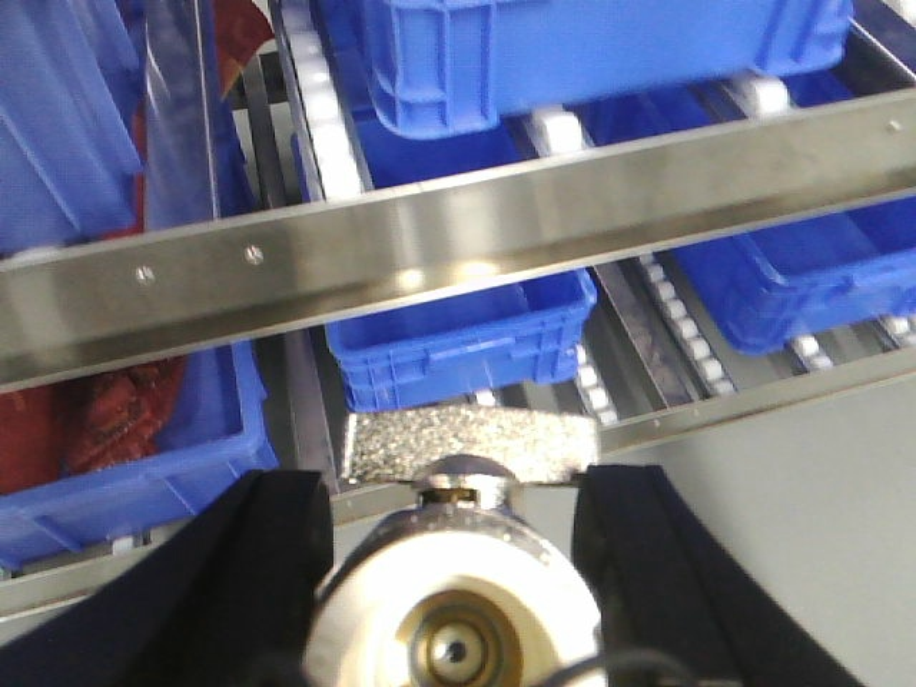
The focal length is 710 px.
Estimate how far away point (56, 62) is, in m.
0.365
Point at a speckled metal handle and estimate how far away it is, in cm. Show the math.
Location: (467, 442)
Opposite edges: (345, 443), (598, 443)
Span in the image = 598 − 345 = 253 px
Actual span ≈ 4.9 cm
Depth = focal length × actual span / span in the image = 710 × 4.9 / 253 = 13.8 cm
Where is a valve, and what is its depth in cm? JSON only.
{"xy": [454, 607], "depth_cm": 10.3}
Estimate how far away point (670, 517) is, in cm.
9.8
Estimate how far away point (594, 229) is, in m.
0.480
